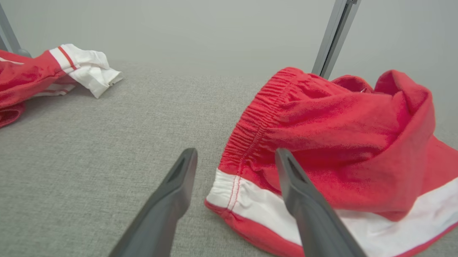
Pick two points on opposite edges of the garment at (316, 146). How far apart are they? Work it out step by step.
True size ~ 15.6 cm
Edges: (263, 87), (413, 254)
Apparent size = sqrt((413 - 263)**2 + (254 - 87)**2) = 224 px
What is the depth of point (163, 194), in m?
0.08
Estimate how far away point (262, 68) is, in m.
0.65
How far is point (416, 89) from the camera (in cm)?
13.3
